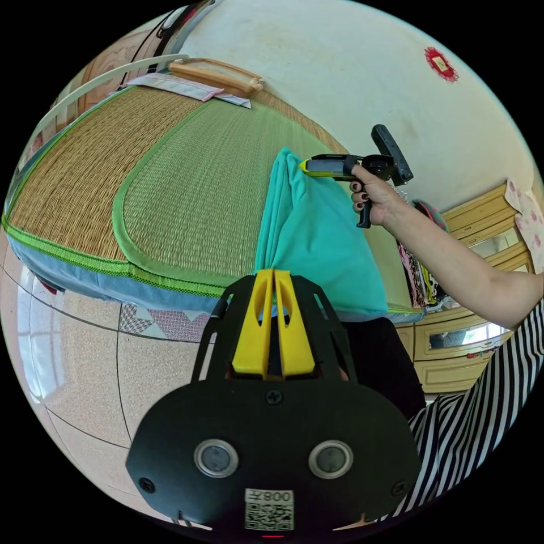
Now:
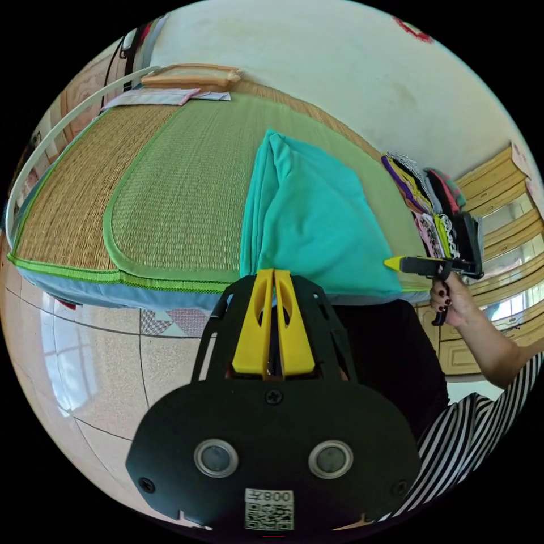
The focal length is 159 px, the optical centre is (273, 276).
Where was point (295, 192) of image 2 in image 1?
[307, 213]
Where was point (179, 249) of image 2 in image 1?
[196, 250]
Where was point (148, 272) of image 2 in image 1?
[161, 270]
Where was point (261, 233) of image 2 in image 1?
[277, 247]
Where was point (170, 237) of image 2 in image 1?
[187, 236]
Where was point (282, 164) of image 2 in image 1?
[297, 186]
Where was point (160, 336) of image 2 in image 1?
[139, 335]
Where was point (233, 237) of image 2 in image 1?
[248, 247]
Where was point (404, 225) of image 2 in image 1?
[391, 252]
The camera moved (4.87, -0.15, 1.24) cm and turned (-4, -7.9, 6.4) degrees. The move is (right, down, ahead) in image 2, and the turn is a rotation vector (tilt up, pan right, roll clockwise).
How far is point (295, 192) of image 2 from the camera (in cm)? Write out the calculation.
Same point in image 1: (307, 213)
Lens distortion: too large to triangulate
Estimated depth ≈ 24.8 cm
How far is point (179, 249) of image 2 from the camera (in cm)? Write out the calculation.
Same point in image 1: (196, 250)
Lens distortion: too large to triangulate
Estimated depth ≈ 19.0 cm
